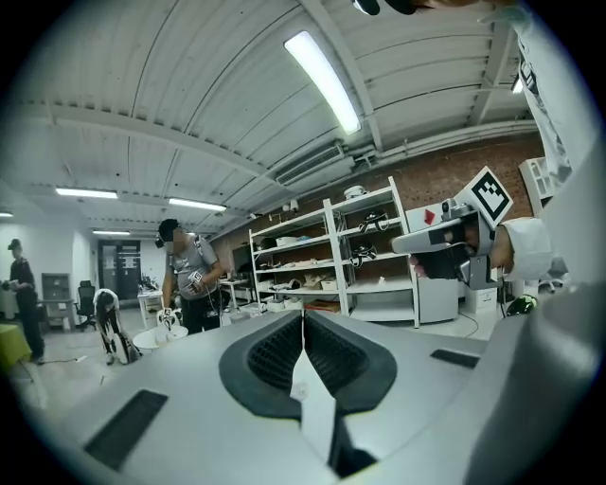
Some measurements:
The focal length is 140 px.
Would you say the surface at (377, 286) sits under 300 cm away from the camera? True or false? true
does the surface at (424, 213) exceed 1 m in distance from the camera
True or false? true
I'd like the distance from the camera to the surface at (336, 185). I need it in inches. Roughly 122.5 in.
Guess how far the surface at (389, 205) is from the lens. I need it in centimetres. That's 245.7 cm.
